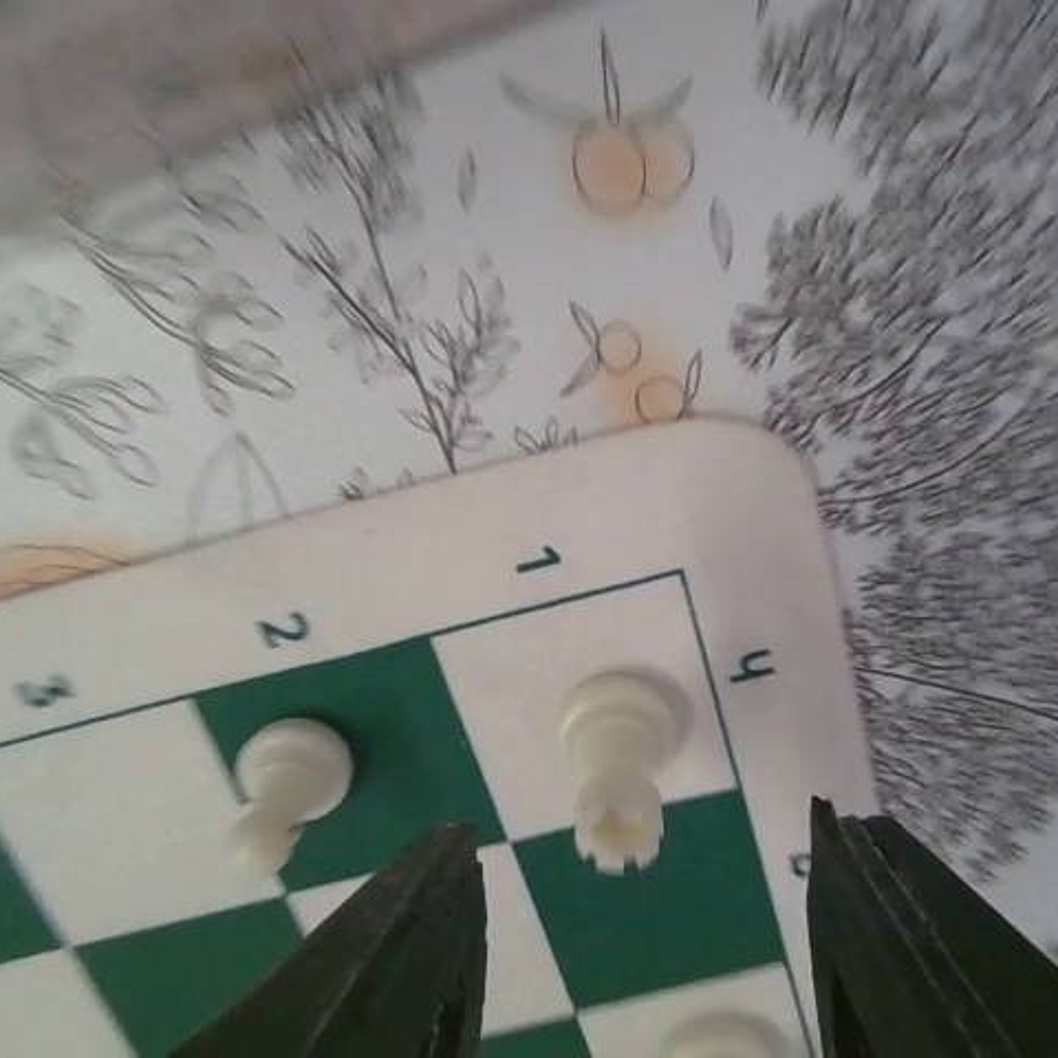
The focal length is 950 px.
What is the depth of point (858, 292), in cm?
12.4
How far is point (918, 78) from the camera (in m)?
0.116
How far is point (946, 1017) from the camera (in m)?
0.064
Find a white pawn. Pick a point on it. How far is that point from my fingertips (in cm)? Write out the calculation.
Where the fingertips would meet: pixel (664, 874), depth ≈ 9.5 cm
White pawn: pixel (294, 770), depth ≈ 13.4 cm
Forward = object depth − fingertip depth = 13.4 − 9.5 = 3.9 cm
Right of the fingertips ≈ -5.2 cm
Down from the fingertips ≈ -0.1 cm
Total distance = √(forward² + right² + down²) = √(3.9² + (-5.2)² + (-0.1)²) = 6.5 cm
